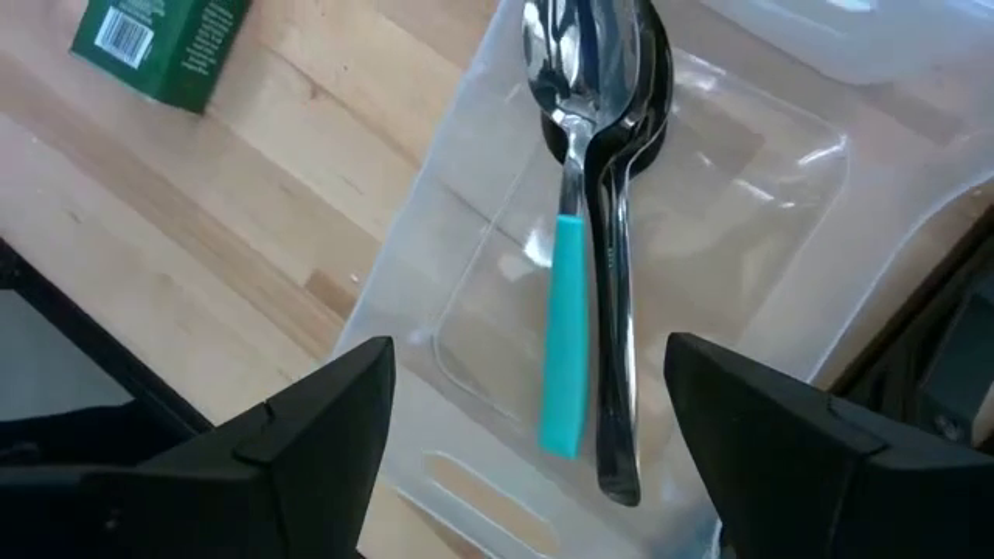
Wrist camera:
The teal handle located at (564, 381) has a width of 1.6 cm.
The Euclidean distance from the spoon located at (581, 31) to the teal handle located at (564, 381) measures 12.8 cm.
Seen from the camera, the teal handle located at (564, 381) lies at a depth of 20.6 cm.
